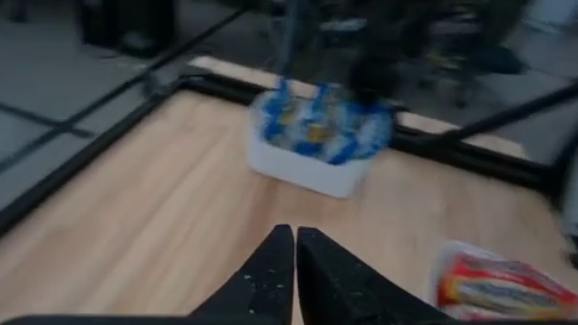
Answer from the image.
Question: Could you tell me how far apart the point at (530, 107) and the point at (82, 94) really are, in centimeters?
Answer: 242.2cm

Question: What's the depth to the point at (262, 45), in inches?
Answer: 141.4in

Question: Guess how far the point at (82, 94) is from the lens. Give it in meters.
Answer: 2.363m

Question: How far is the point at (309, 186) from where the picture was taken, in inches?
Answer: 23.4in

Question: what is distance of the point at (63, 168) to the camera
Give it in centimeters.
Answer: 50.9cm

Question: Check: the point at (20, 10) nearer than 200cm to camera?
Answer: nope

